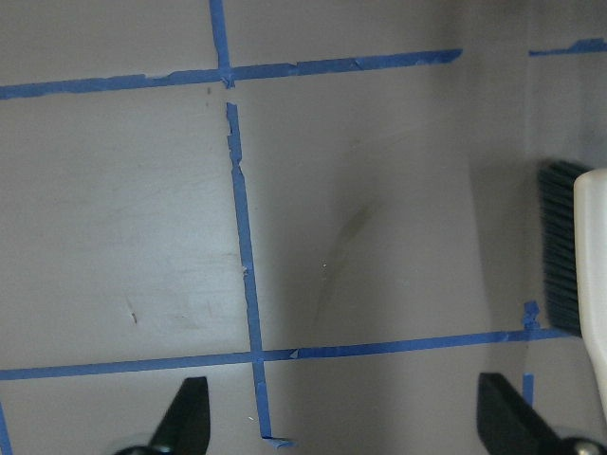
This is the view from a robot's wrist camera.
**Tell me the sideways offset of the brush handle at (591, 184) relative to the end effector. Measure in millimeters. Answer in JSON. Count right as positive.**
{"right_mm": 190}

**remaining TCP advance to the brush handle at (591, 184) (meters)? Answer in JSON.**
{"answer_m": 0.16}

